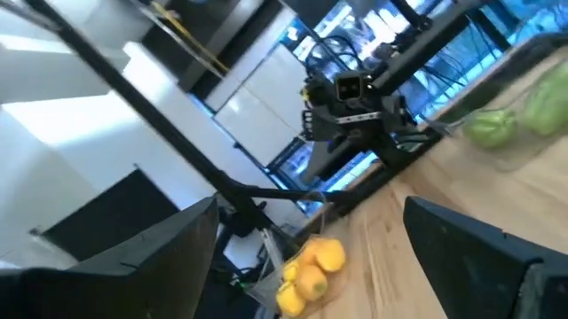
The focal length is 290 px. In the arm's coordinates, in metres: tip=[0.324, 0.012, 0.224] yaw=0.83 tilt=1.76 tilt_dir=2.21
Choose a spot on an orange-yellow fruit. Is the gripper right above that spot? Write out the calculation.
Orange-yellow fruit: at (311, 280)
Where the gripper would land: below the image
Gap right in the image ≈ -0.133 m
Gap up in the image ≈ 0.377 m
Image right, in the arm's axes = (cos(yaw), sin(yaw)) = (cos(0.83), sin(0.83)) = (0.675, 0.738)
Image up, in the arm's axes = (-sin(yaw), cos(yaw)) = (-0.738, 0.675)
Move = gap right × image right + gap up × image up = -0.133 × (0.675, 0.738) + 0.377 × (-0.738, 0.675) = (-0.368, 0.156) m
New position = tip + move = (0.324, 0.012) + (-0.368, 0.156) = (-0.044, 0.168) m
Distance to move = √((-0.368)² + 0.156²) = 0.400 m
Lined up (within 0.02 m)? 0.400 ≥ 0.02, so no
